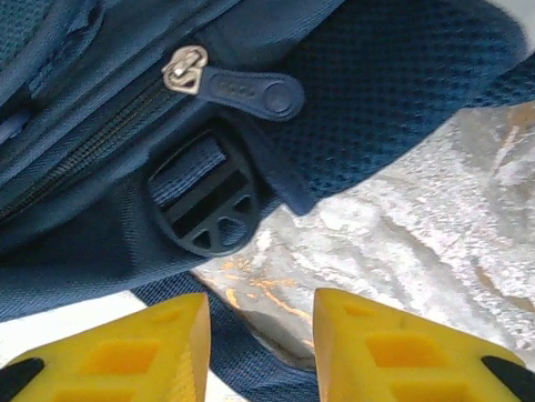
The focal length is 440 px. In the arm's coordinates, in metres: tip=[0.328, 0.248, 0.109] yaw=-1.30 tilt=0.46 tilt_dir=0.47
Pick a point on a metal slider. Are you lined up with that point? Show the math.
Metal slider: pixel (184, 70)
Going straight down, the gripper lands at: (282, 231)
Offset right in the picture: about -0.025 m
Offset up in the picture: about 0.059 m
Picture right, in the arm's axes = (cos(yaw), sin(yaw)) = (cos(-1.30), sin(-1.30)) = (0.267, -0.964)
Picture up, in the arm's axes = (-sin(yaw), cos(yaw)) = (0.964, 0.267)
Move = offset right * picture right + offset up * picture up = -0.025 * (0.267, -0.964) + 0.059 * (0.964, 0.267) = (0.050, 0.040) m
Target = tip + move = (0.328, 0.248) + (0.050, 0.040) = (0.378, 0.288) m
Length of the move = sqrt(0.050^2 + 0.040^2) = 0.064 m
Lined up (within 0.02 m)? 0.064 >= 0.02, so no
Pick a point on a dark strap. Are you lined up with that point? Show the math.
Dark strap: pixel (234, 353)
Going straight down, the gripper lands at: (282, 231)
Offset right in the picture: about -0.021 m
Offset up in the picture: about -0.053 m
Picture right, in the arm's axes = (cos(yaw), sin(yaw)) = (cos(-1.30), sin(-1.30)) = (0.267, -0.964)
Picture up, in the arm's axes = (-sin(yaw), cos(yaw)) = (0.964, 0.267)
Move = offset right * picture right + offset up * picture up = -0.021 * (0.267, -0.964) + (-0.053) * (0.964, 0.267) = (-0.057, 0.006) m
Target = tip + move = (0.328, 0.248) + (-0.057, 0.006) = (0.271, 0.254) m
Length of the move = sqrt((-0.057)^2 + 0.006^2) = 0.057 m
Lined up (within 0.02 m)? 0.057 >= 0.02, so no
